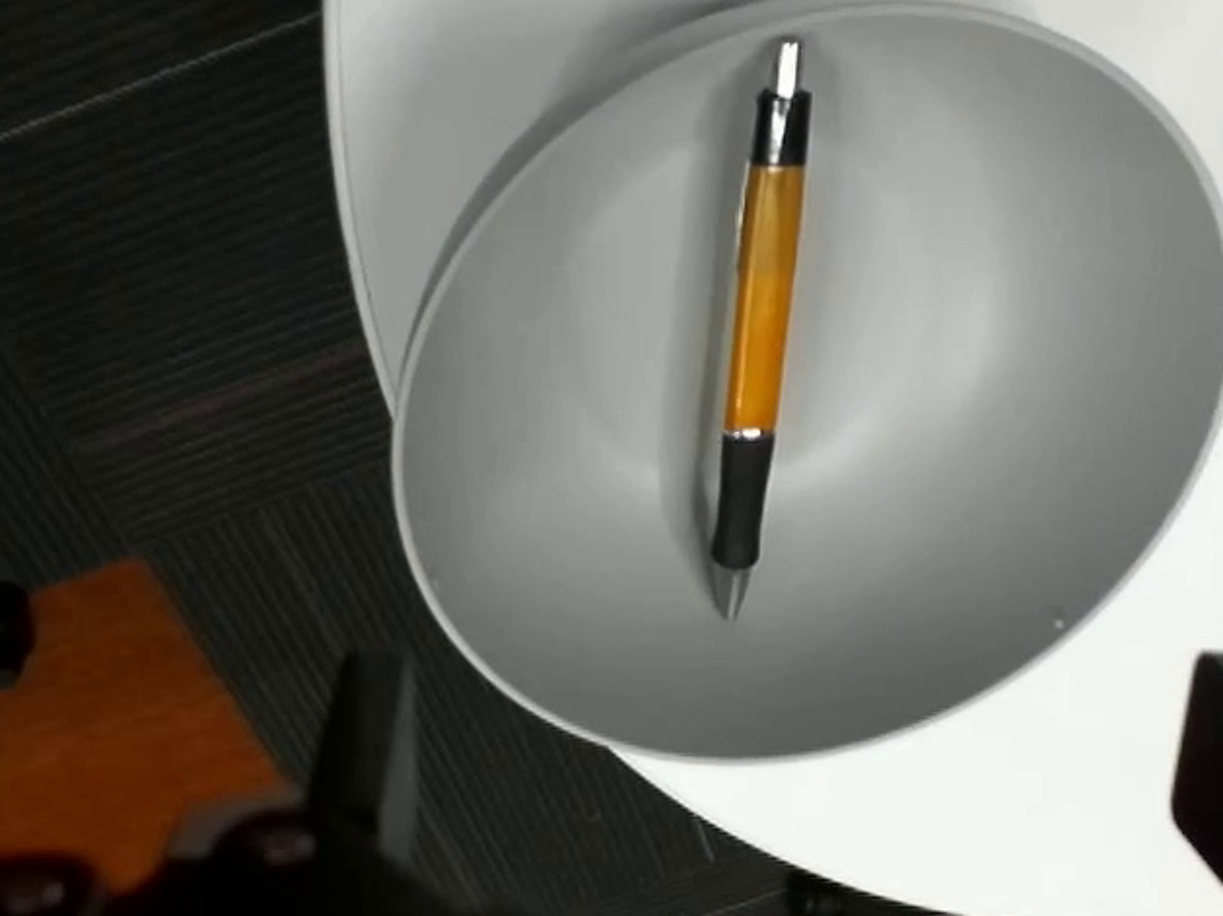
The real width of the bowl at x=1019, y=279 is roughly 6.8 in.
From the lens, the orange-and-black click pen at x=776, y=166 is about 11.8 in away.
